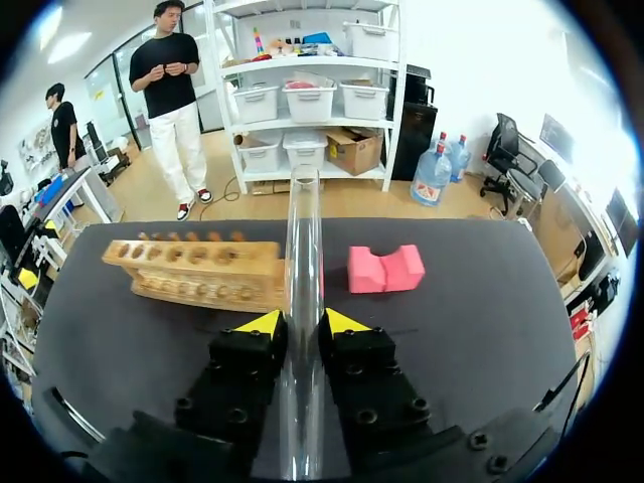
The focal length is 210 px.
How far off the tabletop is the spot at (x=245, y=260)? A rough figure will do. 9 cm.
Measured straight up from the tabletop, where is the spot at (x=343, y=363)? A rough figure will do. 15 cm.
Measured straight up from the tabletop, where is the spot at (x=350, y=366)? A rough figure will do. 15 cm.
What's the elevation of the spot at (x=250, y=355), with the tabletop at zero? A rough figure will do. 15 cm.
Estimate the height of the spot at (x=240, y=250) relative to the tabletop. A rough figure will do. 9 cm.
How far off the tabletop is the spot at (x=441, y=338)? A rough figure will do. 0 cm.
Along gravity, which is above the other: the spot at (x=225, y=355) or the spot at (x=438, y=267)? The spot at (x=225, y=355).
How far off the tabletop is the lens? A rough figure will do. 23 cm.
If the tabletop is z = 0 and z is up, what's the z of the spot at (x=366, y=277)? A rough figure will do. 3 cm.
